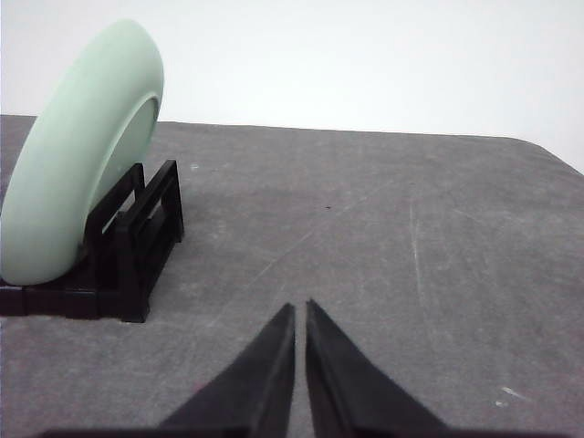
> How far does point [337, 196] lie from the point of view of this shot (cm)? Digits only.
49.3
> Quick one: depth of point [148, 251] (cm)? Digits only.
31.0
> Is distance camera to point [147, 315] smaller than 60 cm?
yep
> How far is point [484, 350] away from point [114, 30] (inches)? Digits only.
12.4
